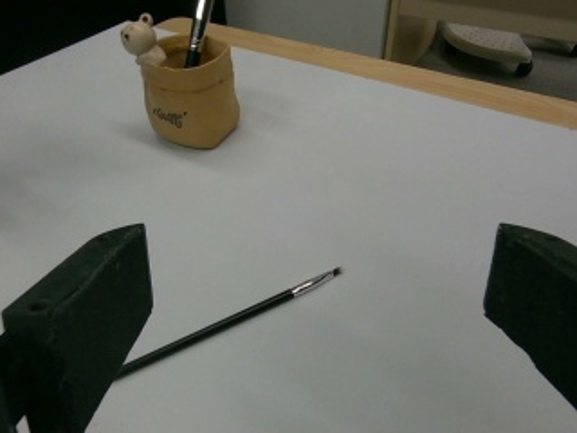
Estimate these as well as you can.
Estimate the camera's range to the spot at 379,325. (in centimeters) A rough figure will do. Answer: 23 cm.
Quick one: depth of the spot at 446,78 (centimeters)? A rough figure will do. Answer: 47 cm.
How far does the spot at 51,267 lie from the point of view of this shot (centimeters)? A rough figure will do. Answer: 26 cm.
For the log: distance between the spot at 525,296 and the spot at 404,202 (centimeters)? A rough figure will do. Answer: 22 cm.
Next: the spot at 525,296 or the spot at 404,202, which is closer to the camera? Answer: The spot at 525,296.
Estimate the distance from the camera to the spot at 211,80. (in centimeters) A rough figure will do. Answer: 31 cm.
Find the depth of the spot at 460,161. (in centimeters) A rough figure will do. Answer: 33 cm.
